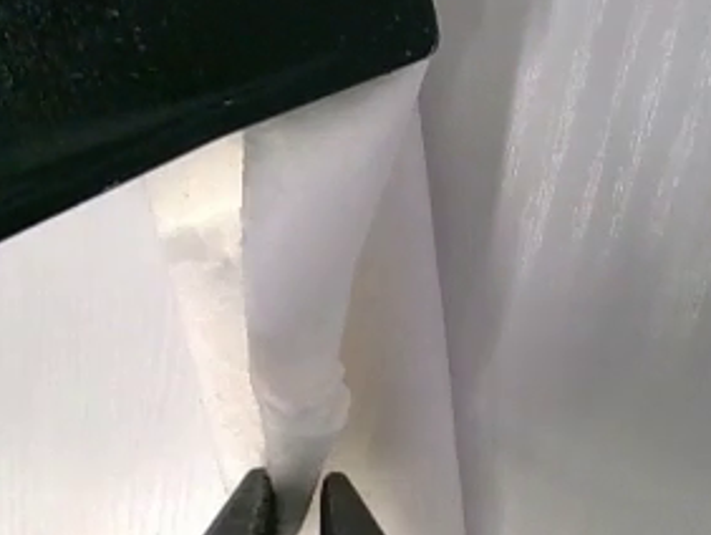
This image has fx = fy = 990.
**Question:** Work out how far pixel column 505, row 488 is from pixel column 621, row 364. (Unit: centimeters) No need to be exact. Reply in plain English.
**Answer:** A straight line from pixel column 505, row 488 to pixel column 621, row 364 would be 3 cm long.

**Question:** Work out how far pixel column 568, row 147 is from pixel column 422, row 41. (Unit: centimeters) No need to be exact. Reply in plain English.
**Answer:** A straight line from pixel column 568, row 147 to pixel column 422, row 41 would be 3 cm long.

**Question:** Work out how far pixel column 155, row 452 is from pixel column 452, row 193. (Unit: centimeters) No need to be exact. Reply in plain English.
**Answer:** A straight line from pixel column 155, row 452 to pixel column 452, row 193 would be 9 cm long.

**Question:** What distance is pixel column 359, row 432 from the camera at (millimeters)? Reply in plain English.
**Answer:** The distance between the lens and pixel column 359, row 432 is 161 mm.

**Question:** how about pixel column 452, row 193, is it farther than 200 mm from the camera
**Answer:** No

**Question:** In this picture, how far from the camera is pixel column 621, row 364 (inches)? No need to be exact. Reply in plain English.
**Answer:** Pixel column 621, row 364 has a depth from the camera of 6 in.

